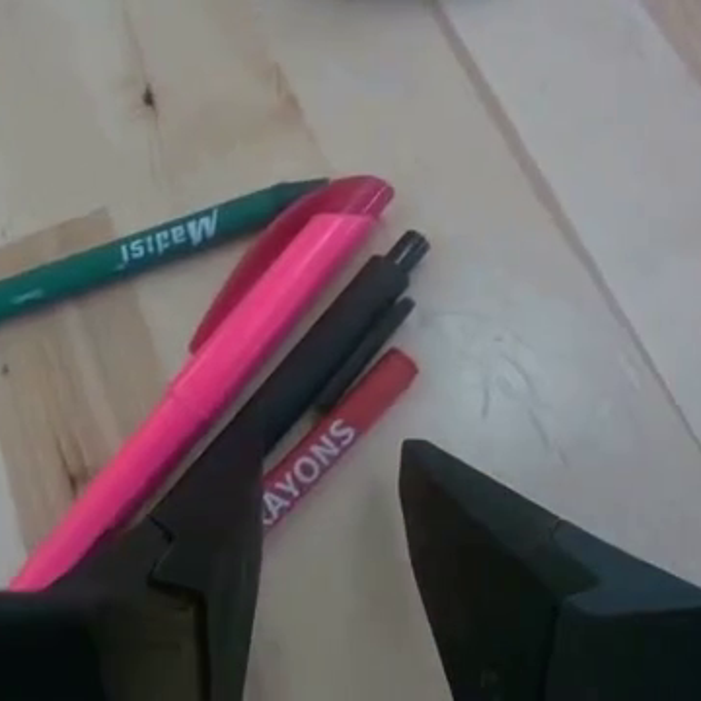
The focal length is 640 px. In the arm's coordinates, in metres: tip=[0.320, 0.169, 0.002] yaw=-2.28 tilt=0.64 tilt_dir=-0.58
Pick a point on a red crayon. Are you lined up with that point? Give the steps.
Red crayon: pixel (333, 452)
Spot straight below the gripper: (333, 469)
Error right in the picture ≈ 0.000 m
Error up in the picture ≈ 0.003 m
Picture right, in the arm's axes = (cos(yaw), sin(yaw)) = (cos(-2.28), sin(-2.28)) = (-0.651, -0.759)
Picture up, in the arm's axes = (-sin(yaw), cos(yaw)) = (0.759, -0.651)
Move = error right × picture right + error up × picture up = 0.000 × (-0.651, -0.759) + 0.003 × (0.759, -0.651) = (0.002, -0.002) m
Goal = tip + move = (0.320, 0.169) + (0.002, -0.002) = (0.322, 0.167) m
Length of the move = √(0.002² + (-0.002)²) = 0.003 m
Lined up (within 0.02 m)? 0.003 < 0.02, so yes
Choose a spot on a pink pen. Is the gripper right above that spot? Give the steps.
Pink pen: pixel (213, 370)
Spot straight below the gripper: (333, 469)
Error right in the picture ≈ -0.023 m
Error up in the picture ≈ 0.020 m
Picture right, in the arm's axes = (cos(yaw), sin(yaw)) = (cos(-2.28), sin(-2.28)) = (-0.651, -0.759)
Picture up, in the arm's axes = (-sin(yaw), cos(yaw)) = (0.759, -0.651)
Move = error right × picture right + error up × picture up = -0.023 × (-0.651, -0.759) + 0.020 × (0.759, -0.651) = (0.030, 0.004) m
Goal = tip + move = (0.320, 0.169) + (0.030, 0.004) = (0.350, 0.173) m
Length of the move = √(0.030² + 0.004²) = 0.030 m
Lined up (within 0.02 m)? 0.030 ≥ 0.02, so no
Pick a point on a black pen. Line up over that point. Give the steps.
Black pen: pixel (333, 349)
Spot straight below the gripper: (333, 469)
Error right in the picture ≈ 0.001 m
Error up in the picture ≈ 0.023 m
Picture right, in the arm's axes = (cos(yaw), sin(yaw)) = (cos(-2.28), sin(-2.28)) = (-0.651, -0.759)
Picture up, in the arm's axes = (-sin(yaw), cos(yaw)) = (0.759, -0.651)
Move = error right × picture right + error up × picture up = 0.001 × (-0.651, -0.759) + 0.023 × (0.759, -0.651) = (0.017, -0.016) m
Goal = tip + move = (0.320, 0.169) + (0.017, -0.016) = (0.337, 0.153) m
Length of the move = √(0.017² + (-0.016)²) = 0.023 m
Lined up already (within 0.02 m)? 0.023 ≥ 0.02, so no
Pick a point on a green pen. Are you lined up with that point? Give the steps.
Green pen: pixel (135, 254)
Spot straight below the gripper: (333, 469)
Error right in the picture ≈ -0.042 m
Error up in the picture ≈ 0.047 m
Picture right, in the arm's axes = (cos(yaw), sin(yaw)) = (cos(-2.28), sin(-2.28)) = (-0.651, -0.759)
Picture up, in the arm's axes = (-sin(yaw), cos(yaw)) = (0.759, -0.651)
Move = error right × picture right + error up × picture up = -0.042 × (-0.651, -0.759) + 0.047 × (0.759, -0.651) = (0.063, 0.001) m
Goal = tip + move = (0.320, 0.169) + (0.063, 0.001) = (0.383, 0.170) m
Length of the move = √(0.063² + 0.001²) = 0.063 m
Lined up (within 0.02 m)? 0.063 ≥ 0.02, so no
